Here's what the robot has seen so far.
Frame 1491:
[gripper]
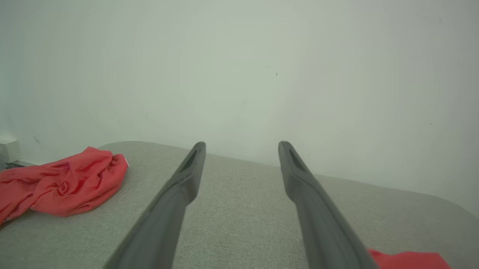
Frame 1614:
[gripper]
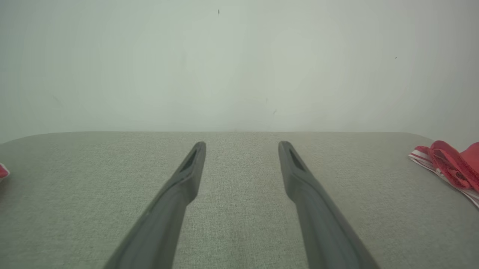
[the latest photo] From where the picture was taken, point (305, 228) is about 70 mm away.
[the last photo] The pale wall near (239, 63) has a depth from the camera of 488 mm.
